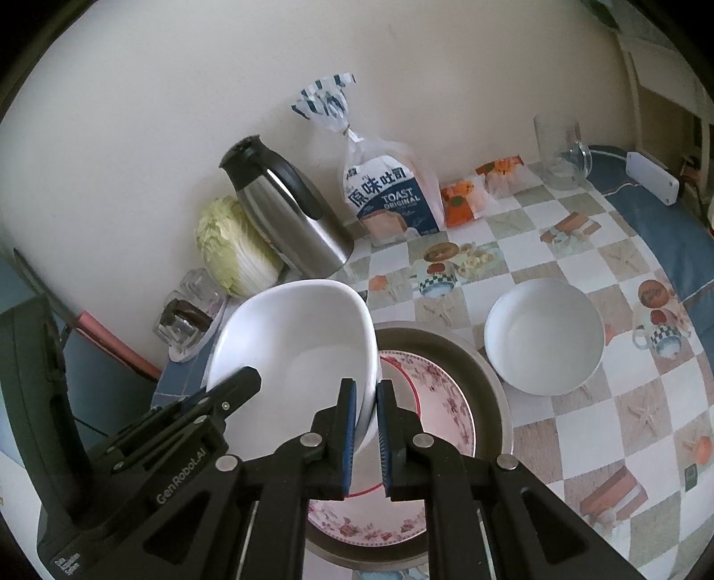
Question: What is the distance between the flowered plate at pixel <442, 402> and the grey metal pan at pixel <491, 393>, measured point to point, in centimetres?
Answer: Roughly 4.8 centimetres in a straight line.

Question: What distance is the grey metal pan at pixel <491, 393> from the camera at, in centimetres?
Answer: That's 18.9 centimetres.

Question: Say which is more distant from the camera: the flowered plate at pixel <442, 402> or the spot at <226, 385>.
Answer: The flowered plate at pixel <442, 402> is the farther one.

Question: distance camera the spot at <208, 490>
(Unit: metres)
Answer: I'd estimate 0.052 metres.

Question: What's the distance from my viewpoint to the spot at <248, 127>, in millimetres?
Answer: The spot at <248, 127> sits about 400 millimetres away.

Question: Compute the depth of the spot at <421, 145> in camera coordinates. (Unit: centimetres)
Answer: I'd say 42.5 centimetres.

